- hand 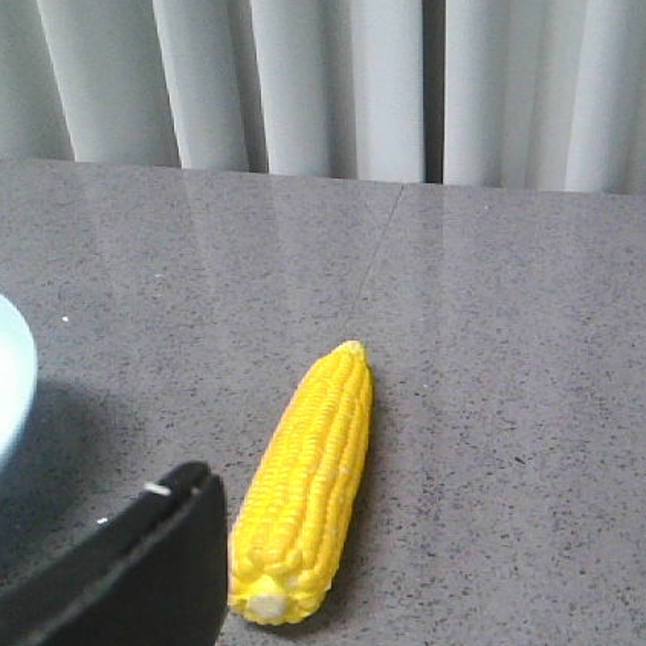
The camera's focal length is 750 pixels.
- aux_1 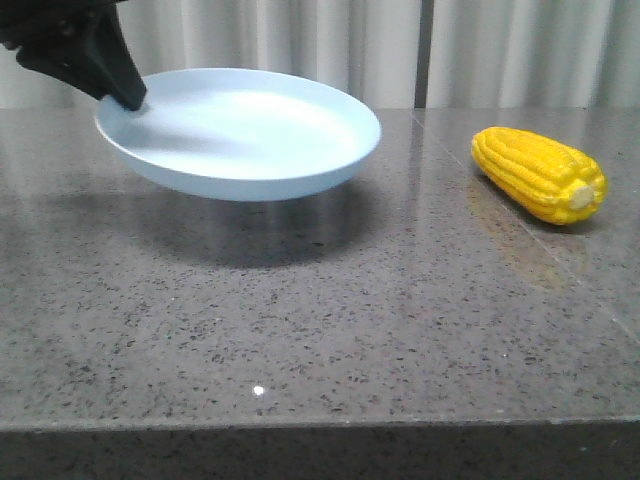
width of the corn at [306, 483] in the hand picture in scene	4.7 centimetres
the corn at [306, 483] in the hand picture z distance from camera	32.4 centimetres
